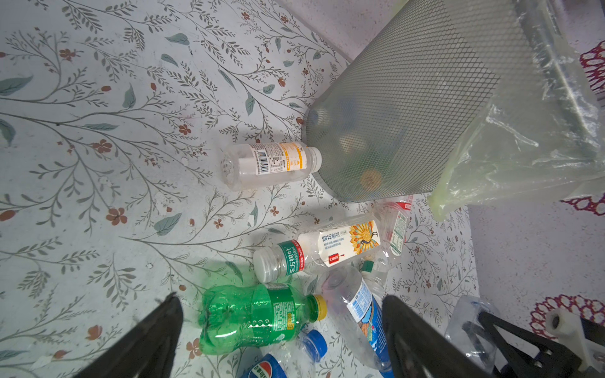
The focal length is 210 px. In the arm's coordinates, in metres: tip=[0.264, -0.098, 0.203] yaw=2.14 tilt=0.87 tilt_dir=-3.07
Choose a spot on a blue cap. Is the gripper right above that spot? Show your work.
Blue cap: at (314, 335)
Going straight down, the gripper lands at: (202, 273)
Gap right in the picture: about 0.142 m
Gap up in the picture: about -0.078 m
Picture right, in the arm's axes = (cos(yaw), sin(yaw)) = (cos(2.14), sin(2.14)) = (-0.539, 0.842)
Picture up, in the arm's axes = (-sin(yaw), cos(yaw)) = (-0.842, -0.539)
Move = gap right * picture right + gap up * picture up = 0.142 * (-0.539, 0.842) + (-0.078) * (-0.842, -0.539) = (-0.011, 0.162) m
New position = tip + move = (0.264, -0.098) + (-0.011, 0.162) = (0.253, 0.064) m
Length of the move = sqrt((-0.011)^2 + 0.162^2) = 0.162 m
Lined up (within 0.02 m)? 0.162 >= 0.02, so no
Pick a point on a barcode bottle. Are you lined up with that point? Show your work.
Barcode bottle: at (255, 164)
Going straight down, the gripper lands at: (202, 273)
Gap right in the picture: about 0.041 m
Gap up in the picture: about 0.122 m
Picture right, in the arm's axes = (cos(yaw), sin(yaw)) = (cos(2.14), sin(2.14)) = (-0.539, 0.842)
Picture up, in the arm's axes = (-sin(yaw), cos(yaw)) = (-0.842, -0.539)
Move = gap right * picture right + gap up * picture up = 0.041 * (-0.539, 0.842) + 0.122 * (-0.842, -0.539) = (-0.125, -0.031) m
New position = tip + move = (0.264, -0.098) + (-0.125, -0.031) = (0.139, -0.129) m
Length of the move = sqrt((-0.125)^2 + (-0.031)^2) = 0.129 m
Lined up (within 0.02 m)? 0.129 >= 0.02, so no
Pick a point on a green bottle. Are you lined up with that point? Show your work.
Green bottle: at (259, 315)
Going straight down, the gripper lands at: (202, 273)
Gap right in the picture: about 0.052 m
Gap up in the picture: about -0.039 m
Picture right, in the arm's axes = (cos(yaw), sin(yaw)) = (cos(2.14), sin(2.14)) = (-0.539, 0.842)
Picture up, in the arm's axes = (-sin(yaw), cos(yaw)) = (-0.842, -0.539)
Move = gap right * picture right + gap up * picture up = 0.052 * (-0.539, 0.842) + (-0.039) * (-0.842, -0.539) = (0.005, 0.065) m
New position = tip + move = (0.264, -0.098) + (0.005, 0.065) = (0.269, -0.033) m
Length of the move = sqrt(0.005^2 + 0.065^2) = 0.065 m
Lined up (within 0.02 m)? 0.065 >= 0.02, so no
